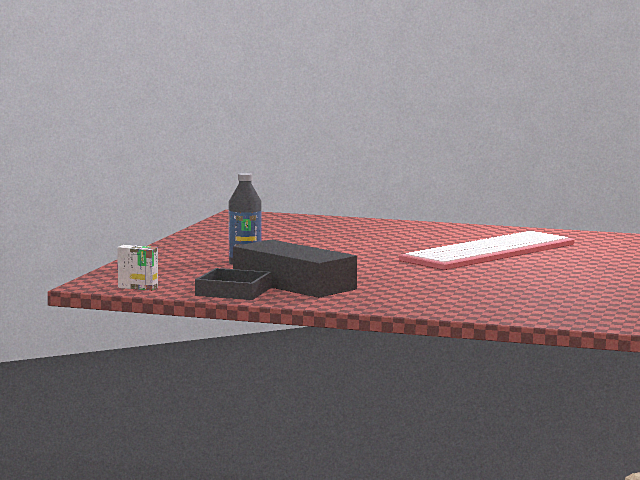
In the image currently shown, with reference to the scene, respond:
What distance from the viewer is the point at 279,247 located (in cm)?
313.9

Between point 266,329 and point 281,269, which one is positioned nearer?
point 281,269

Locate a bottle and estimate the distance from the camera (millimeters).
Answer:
(244,214), 3277 millimeters

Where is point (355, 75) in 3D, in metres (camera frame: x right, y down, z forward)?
(0.132, -0.611, 5.878)

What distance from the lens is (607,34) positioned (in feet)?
20.96

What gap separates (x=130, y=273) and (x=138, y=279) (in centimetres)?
2.0

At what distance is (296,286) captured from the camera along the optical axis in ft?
9.97

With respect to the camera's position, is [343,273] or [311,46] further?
[311,46]

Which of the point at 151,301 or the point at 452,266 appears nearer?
the point at 151,301

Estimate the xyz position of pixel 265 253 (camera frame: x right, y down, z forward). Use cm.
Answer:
(-10.6, 2.6, 308.7)

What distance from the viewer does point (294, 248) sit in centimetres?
313.0

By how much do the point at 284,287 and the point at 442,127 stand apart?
312.4 cm

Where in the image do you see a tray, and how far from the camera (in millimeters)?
(233,284), 2985 millimeters

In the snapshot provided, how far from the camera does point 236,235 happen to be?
329.0cm

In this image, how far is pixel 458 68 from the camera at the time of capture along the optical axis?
19.960ft

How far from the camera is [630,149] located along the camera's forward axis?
21.464 feet

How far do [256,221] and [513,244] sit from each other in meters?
0.59

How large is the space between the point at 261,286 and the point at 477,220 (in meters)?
3.30

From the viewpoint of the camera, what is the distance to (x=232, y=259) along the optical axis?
3.31 metres
